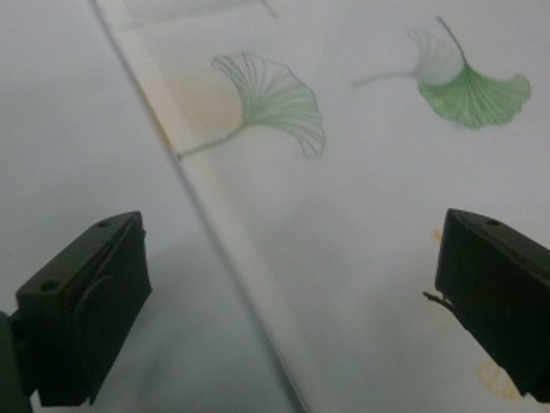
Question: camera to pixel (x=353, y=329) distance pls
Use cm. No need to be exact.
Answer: Roughly 12 centimeters.

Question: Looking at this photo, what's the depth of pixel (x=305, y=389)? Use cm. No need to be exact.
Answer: Roughly 11 centimeters.

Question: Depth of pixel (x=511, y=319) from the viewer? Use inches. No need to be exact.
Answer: Roughly 3 inches.

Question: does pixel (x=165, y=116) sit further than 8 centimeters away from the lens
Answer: Yes.

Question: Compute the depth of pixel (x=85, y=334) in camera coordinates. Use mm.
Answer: Roughly 62 millimeters.

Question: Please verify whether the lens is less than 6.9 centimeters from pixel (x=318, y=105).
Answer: No.

